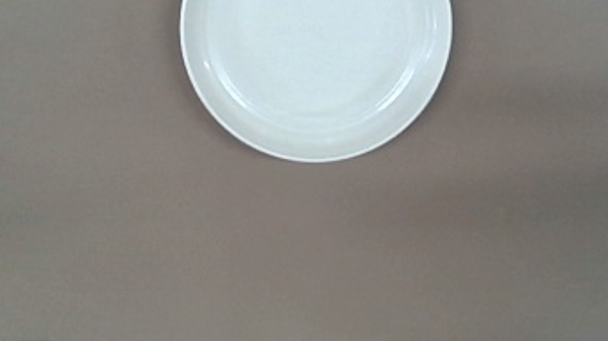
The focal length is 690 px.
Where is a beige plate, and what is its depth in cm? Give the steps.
Location: (315, 25)
Endpoints: (179, 27), (453, 27)
Apparent span = 453 - 179 = 274 px
Actual span ≈ 20.0 cm
Depth = focal length · actual span / apparent span = 690 · 20.0 / 274 = 50.4 cm
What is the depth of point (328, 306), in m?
0.587
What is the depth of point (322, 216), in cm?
56.7
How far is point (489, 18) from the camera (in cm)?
53.0
